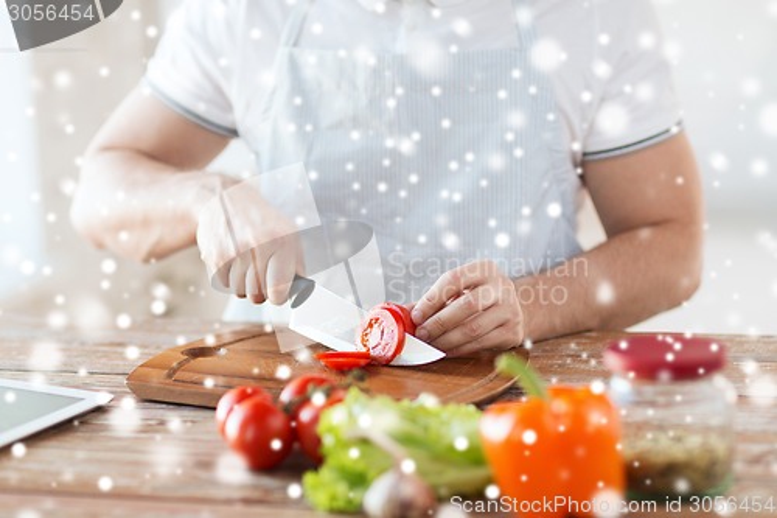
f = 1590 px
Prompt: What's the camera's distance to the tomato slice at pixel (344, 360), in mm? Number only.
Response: 1622

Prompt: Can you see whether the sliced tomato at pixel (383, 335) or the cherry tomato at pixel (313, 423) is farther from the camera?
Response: sliced tomato

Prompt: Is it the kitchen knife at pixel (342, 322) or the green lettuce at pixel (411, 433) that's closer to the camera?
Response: green lettuce

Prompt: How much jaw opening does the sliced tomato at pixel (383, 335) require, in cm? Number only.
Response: 5.9

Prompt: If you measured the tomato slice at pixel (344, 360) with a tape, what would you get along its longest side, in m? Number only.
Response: 0.055

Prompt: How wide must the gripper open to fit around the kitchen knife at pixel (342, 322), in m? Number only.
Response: 0.053

